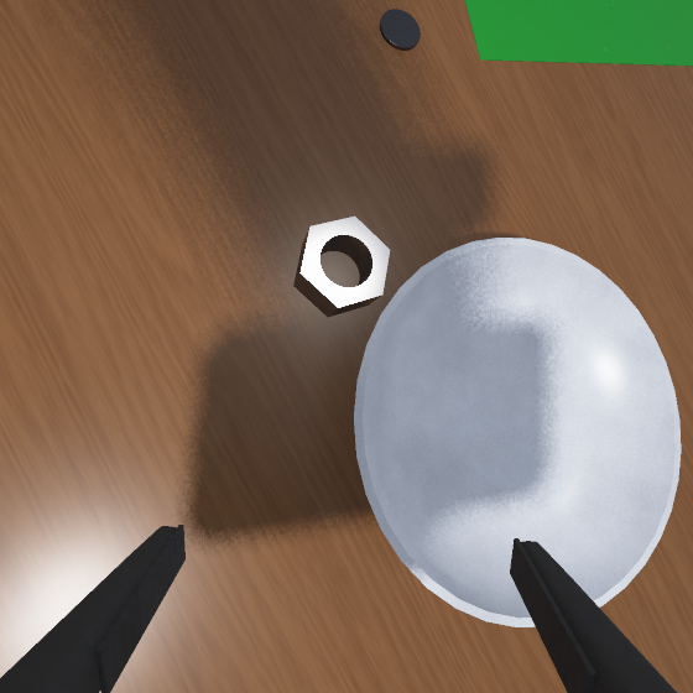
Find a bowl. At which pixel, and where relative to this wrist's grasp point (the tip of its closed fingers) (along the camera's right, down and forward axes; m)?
(516, 425), offset (0.073, -0.016, 0.078)

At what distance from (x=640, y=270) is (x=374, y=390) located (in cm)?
16.8

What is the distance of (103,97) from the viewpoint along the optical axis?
6.25 inches

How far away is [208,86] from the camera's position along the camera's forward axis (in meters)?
0.171

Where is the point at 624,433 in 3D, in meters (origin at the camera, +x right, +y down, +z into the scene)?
(0.121, 0.038, 0.183)

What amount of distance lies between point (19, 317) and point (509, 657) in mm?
223

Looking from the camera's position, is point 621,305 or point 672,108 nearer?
point 621,305

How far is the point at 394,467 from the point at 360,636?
6.4cm

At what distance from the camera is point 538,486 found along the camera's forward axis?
180 mm

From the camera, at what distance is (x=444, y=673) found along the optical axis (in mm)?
162

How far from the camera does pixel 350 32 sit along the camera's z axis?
193mm

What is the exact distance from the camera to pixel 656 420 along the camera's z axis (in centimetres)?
17.8

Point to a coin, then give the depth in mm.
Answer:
(400, 30), 198 mm

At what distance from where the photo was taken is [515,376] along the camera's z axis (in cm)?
18.5

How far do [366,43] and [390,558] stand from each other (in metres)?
0.224

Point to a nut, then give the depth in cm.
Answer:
[350, 245], 16.7 cm

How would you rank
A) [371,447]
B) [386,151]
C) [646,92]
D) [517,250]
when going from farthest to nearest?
[646,92]
[386,151]
[517,250]
[371,447]

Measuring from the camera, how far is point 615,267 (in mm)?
215

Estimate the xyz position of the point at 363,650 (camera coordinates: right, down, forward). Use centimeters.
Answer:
(0.6, 11.2, 15.5)

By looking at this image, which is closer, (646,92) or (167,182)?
(167,182)
